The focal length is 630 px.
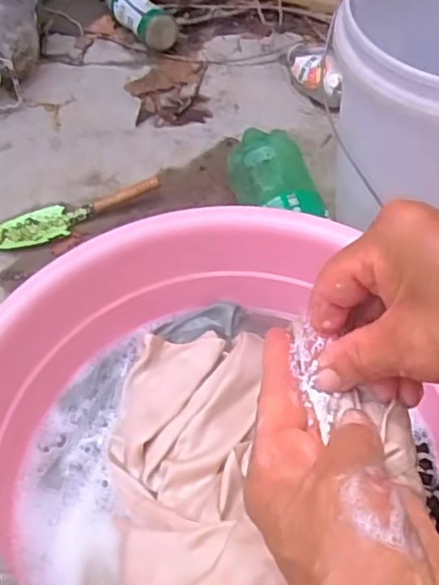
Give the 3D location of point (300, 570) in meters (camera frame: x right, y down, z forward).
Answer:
(0.030, 0.103, 0.239)

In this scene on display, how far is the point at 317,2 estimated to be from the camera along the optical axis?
114.6cm

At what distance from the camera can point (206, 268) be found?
67.1 centimetres

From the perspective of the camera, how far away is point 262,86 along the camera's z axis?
104.0 cm

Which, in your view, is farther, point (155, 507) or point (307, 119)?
point (307, 119)

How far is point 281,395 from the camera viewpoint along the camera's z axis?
0.30m

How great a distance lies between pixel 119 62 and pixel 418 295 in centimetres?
97.1

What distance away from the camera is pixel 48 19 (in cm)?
117.8

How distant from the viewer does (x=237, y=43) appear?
1129mm

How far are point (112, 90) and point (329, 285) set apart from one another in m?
0.88

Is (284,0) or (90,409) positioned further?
(284,0)

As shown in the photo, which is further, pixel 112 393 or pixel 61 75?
pixel 61 75

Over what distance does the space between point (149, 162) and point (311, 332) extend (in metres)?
0.71

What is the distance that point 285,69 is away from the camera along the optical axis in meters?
1.05

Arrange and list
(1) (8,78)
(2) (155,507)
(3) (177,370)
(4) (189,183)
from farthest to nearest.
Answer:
(1) (8,78) > (4) (189,183) > (3) (177,370) > (2) (155,507)

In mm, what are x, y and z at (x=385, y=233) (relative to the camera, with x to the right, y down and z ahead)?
(70, -25, 269)

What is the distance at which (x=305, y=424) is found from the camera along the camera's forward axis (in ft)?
0.96

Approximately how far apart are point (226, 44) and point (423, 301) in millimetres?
978

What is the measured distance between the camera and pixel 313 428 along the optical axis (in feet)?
0.97

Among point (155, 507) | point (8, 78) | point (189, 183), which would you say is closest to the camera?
point (155, 507)

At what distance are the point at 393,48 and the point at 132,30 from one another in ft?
1.79

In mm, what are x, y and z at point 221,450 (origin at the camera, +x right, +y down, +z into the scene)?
(2, 150, 609)

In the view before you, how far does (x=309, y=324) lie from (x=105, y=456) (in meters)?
0.39
